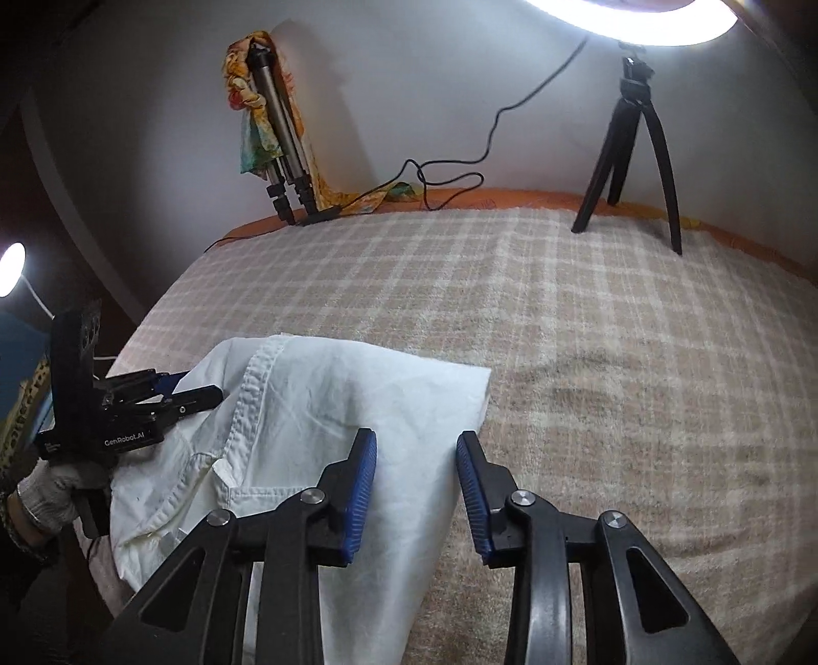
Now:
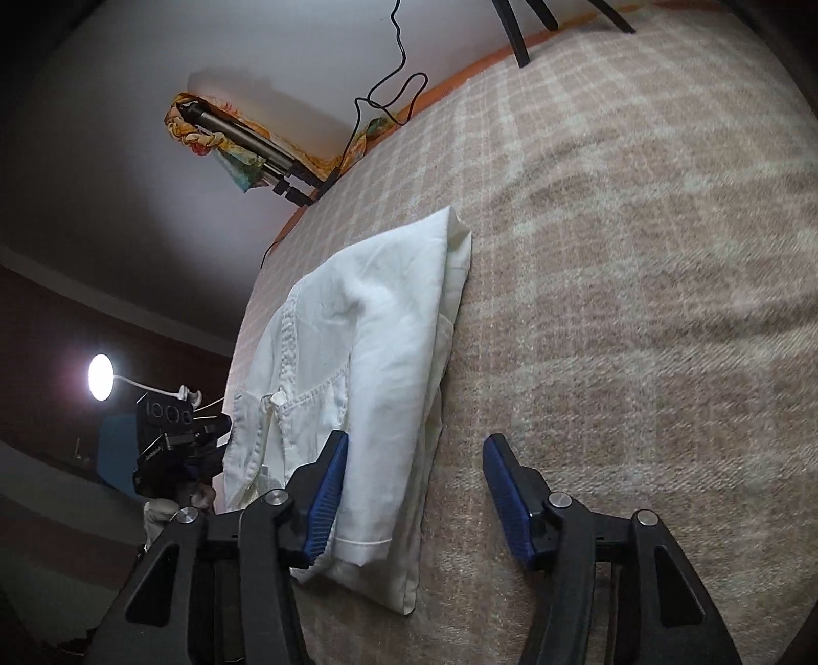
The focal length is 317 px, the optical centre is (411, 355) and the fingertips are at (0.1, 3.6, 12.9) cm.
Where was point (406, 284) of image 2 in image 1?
[432, 440]
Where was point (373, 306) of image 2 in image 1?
[384, 441]
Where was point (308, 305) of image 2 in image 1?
[291, 383]
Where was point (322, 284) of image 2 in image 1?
[317, 368]
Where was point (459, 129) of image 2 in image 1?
[500, 266]
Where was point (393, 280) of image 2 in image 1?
[414, 422]
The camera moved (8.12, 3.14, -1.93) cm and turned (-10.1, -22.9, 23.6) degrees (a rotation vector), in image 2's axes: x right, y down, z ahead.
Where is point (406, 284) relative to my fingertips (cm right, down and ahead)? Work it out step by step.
Match in image 1: (432, 440)
Lens distortion: small
Without the rotation = (432, 440) rotated by (10.1, 22.9, -23.6) degrees = (590, 345)
Parallax in x = 590 - 406 = 184 px
Pixels from centre = 590 - 411 = 179 px
Depth = (focal length * move right - pixels from centre * move ahead) / parallax = (317 * 8.12 - 179 * (-1.93)) / 184 = (2574.04 - (-345.47)) / 184 = 2919.51 / 184 = 15.9 cm
Right of the camera = (x - centre x) * depth / focal length = (406 - 411) * 15.9 / 317 = -0.3 cm
Down from the camera = (y - centre y) * depth / focal length = (284 - 355) * 15.9 / 317 = -3.6 cm
From the fingertips = (right, down, depth) - fingertips = (-0.3, -3.6, 15.9) - (0.1, 3.6, 12.9) = (-0.4, -7.2, 3.0) cm
If I closed now, would that point be between the fingertips? no
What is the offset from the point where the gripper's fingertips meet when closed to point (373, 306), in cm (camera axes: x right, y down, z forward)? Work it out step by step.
Match in image 1: (384, 441)
Lens distortion: small
Without the rotation = (384, 441) rotated by (10.1, 22.9, -23.6) degrees = (537, 365)
Parallax in x = 537 - 373 = 164 px
Pixels from centre = 537 - 411 = 126 px
Depth = (focal length * move right - pixels from centre * move ahead) / parallax = (317 * 8.12 - 126 * (-1.93)) / 164 = (2574.04 - (-243.18)) / 164 = 2817.22 / 164 = 17.2 cm
Right of the camera = (x - centre x) * depth / focal length = (373 - 411) * 17.2 / 317 = -2.1 cm
Down from the camera = (y - centre y) * depth / focal length = (306 - 355) * 17.2 / 317 = -2.7 cm
From the fingertips = (right, down, depth) - fingertips = (-2.1, -2.7, 17.2) - (0.1, 3.6, 12.9) = (-2.2, -6.3, 4.3) cm
If I closed now, would that point be between the fingertips? no
